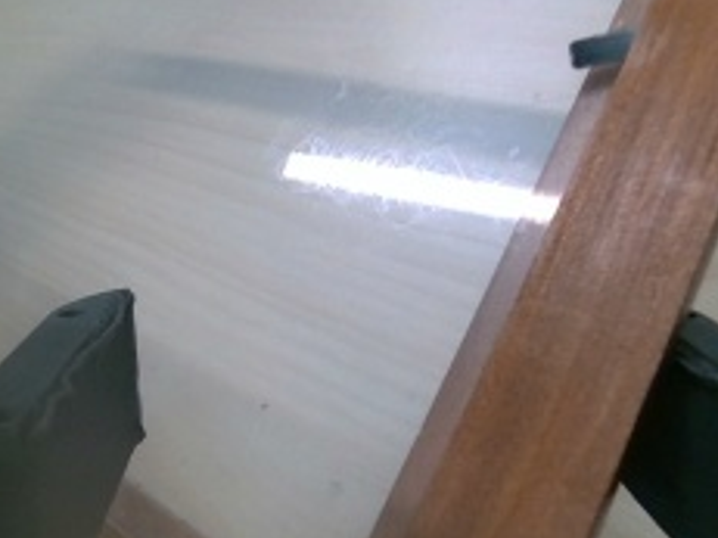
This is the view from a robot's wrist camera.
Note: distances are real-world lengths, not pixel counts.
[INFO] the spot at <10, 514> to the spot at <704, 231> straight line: 74 millimeters
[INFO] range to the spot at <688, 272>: 69 millimeters
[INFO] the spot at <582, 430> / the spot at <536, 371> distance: 8 millimeters
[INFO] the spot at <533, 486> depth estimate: 69 millimeters
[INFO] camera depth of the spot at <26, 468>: 62 millimeters
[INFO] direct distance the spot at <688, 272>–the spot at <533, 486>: 26 millimeters
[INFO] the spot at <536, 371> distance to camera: 73 millimeters
